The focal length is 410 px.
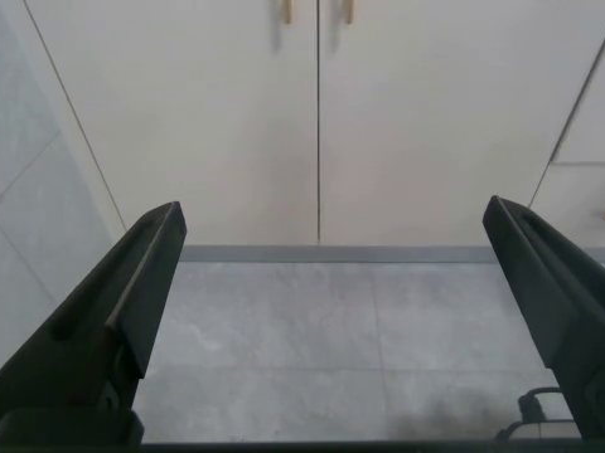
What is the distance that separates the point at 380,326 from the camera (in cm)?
88.2

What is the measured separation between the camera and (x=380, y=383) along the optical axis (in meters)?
0.793

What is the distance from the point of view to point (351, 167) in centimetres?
74.8

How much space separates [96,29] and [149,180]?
27.1 centimetres

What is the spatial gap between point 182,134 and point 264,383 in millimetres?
492

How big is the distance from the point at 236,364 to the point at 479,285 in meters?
0.573

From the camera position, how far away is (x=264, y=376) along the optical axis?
2.660 feet

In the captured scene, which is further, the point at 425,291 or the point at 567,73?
the point at 425,291

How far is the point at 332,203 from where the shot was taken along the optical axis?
0.808 metres

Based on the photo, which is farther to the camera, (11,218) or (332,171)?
(332,171)

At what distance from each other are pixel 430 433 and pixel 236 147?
24.18 inches

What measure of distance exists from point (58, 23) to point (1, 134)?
0.582ft

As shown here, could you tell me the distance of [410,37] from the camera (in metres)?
0.586

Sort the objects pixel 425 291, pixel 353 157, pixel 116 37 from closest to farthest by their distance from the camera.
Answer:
pixel 116 37 < pixel 353 157 < pixel 425 291

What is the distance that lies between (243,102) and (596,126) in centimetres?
58.1

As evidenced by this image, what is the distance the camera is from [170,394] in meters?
0.791

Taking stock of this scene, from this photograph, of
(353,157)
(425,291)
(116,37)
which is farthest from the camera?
(425,291)

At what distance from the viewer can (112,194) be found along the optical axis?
807mm

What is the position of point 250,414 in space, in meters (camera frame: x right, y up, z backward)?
(-0.098, -0.350, -0.760)

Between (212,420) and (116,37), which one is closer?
(116,37)

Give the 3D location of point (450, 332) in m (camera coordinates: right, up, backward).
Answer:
(0.311, -0.224, -0.862)

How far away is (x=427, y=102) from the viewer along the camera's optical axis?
65.4 centimetres

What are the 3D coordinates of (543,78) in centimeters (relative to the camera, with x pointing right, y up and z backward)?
(36.6, 22.5, -62.1)
